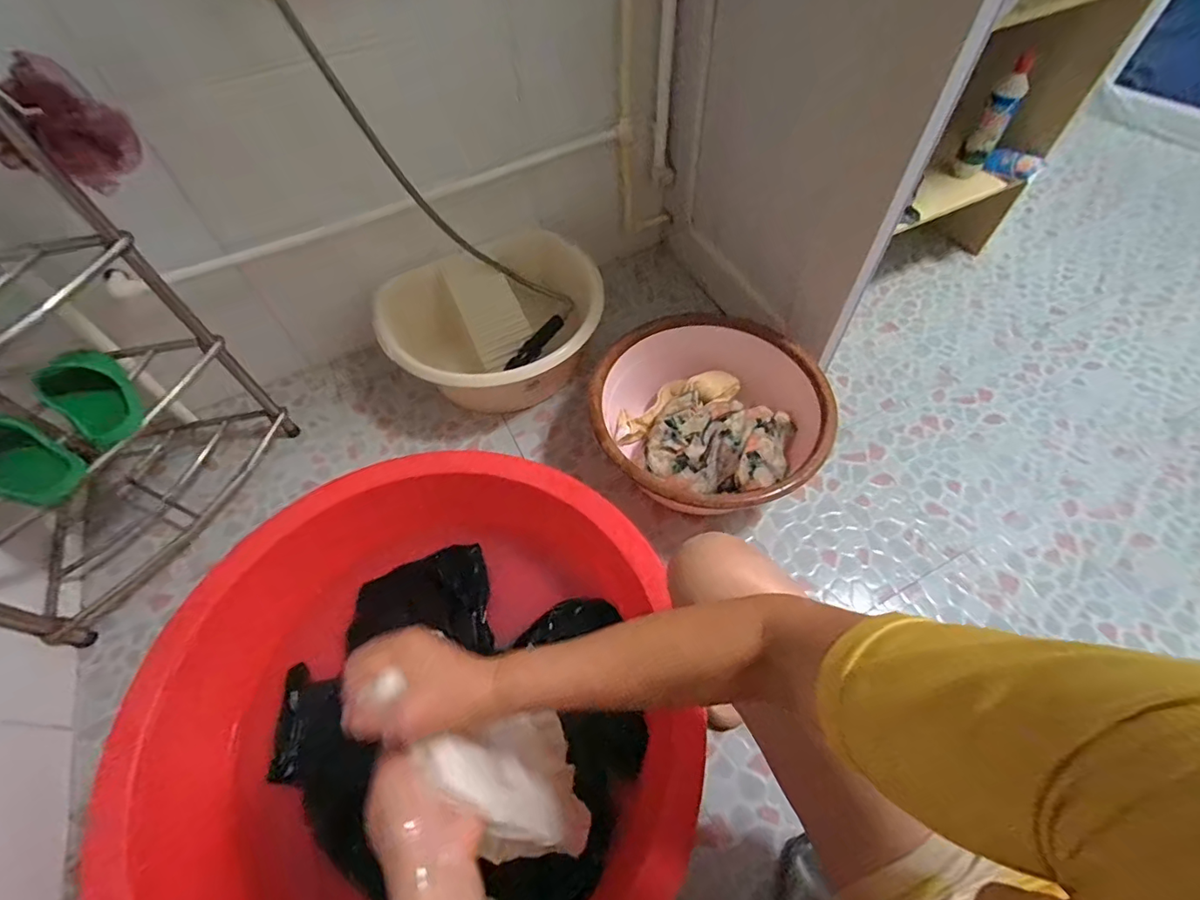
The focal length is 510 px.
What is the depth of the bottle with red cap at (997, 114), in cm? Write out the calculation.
Edge pixels: (1031, 52), (960, 178)
Real size ≈ 29.3 cm
Size in the image = √((1031 − 960)² + (178 − 52)²) = 145 px
Depth = focal length × real size / size in the image = 510 × 29.3 / 145 = 103.1 cm
